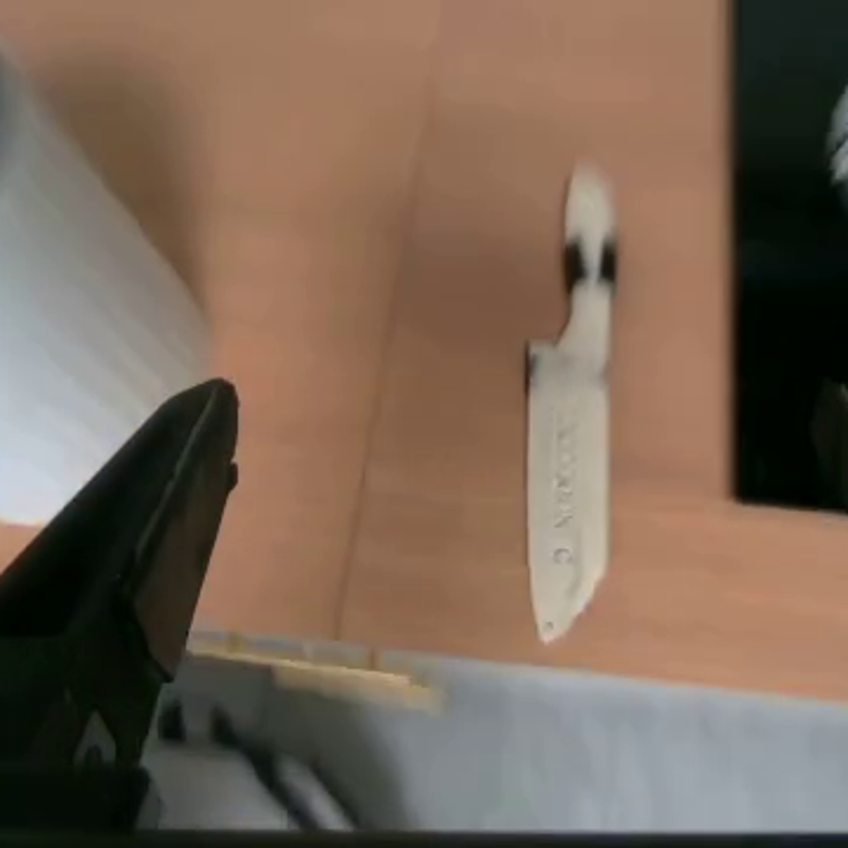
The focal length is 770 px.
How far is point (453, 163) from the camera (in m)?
0.510
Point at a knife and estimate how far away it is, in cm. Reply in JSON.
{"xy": [568, 361], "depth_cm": 43.9}
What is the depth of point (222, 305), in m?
0.468
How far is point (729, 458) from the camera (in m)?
0.433
